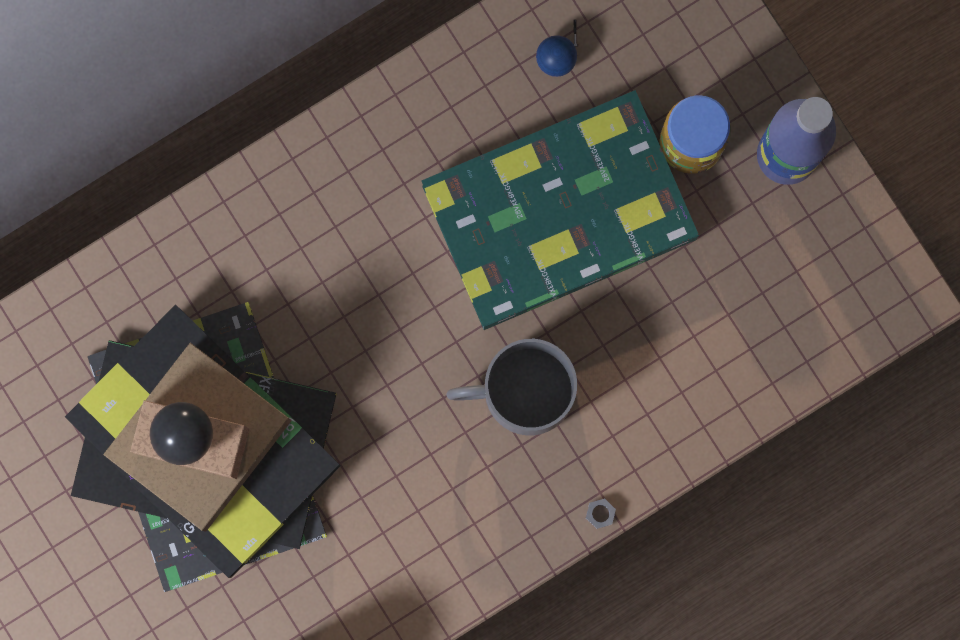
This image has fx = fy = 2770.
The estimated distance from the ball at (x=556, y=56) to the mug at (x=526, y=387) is 0.3 m.
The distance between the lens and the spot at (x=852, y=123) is 3.4 m.
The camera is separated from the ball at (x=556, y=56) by 2.7 m.
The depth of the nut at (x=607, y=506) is 2.6 m.
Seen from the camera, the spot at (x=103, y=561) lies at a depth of 2.7 m.
